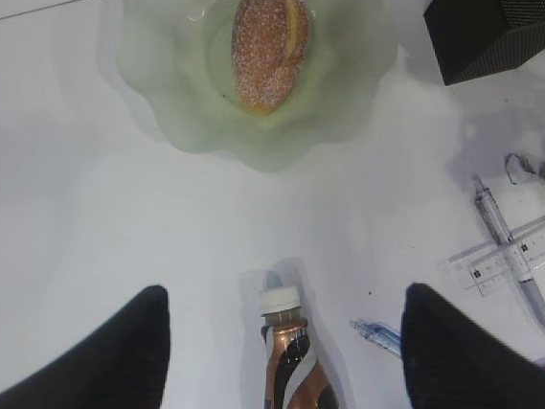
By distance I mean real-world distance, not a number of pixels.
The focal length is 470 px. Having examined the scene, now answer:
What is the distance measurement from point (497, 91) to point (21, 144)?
423 millimetres

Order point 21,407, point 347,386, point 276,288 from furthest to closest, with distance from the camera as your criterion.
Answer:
1. point 347,386
2. point 276,288
3. point 21,407

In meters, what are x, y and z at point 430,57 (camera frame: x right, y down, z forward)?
(0.145, -0.134, 0.429)

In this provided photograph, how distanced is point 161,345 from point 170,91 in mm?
309

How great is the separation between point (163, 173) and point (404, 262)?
8.77 inches

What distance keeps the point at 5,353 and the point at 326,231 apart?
28.1 cm

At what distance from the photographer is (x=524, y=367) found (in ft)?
0.262

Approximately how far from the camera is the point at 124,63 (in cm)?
36.4

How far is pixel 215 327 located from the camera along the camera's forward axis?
15.65 inches

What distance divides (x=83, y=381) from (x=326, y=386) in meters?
0.304

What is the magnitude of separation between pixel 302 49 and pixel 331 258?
175 millimetres

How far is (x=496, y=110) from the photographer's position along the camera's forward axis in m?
0.426

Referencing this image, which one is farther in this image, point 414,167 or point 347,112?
point 414,167

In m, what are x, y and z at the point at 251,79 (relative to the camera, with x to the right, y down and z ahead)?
(-0.016, -0.097, 0.367)

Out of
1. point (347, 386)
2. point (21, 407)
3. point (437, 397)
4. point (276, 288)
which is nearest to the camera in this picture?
point (21, 407)

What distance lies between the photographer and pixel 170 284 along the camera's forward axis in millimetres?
400

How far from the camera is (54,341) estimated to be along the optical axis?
15.43 inches

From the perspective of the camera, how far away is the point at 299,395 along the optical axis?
34.4cm

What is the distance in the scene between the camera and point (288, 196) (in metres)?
0.411

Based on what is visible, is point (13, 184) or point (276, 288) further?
point (13, 184)

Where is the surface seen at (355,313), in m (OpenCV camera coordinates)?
(0.071, 0.093, 0.403)

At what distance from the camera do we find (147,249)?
0.402 metres
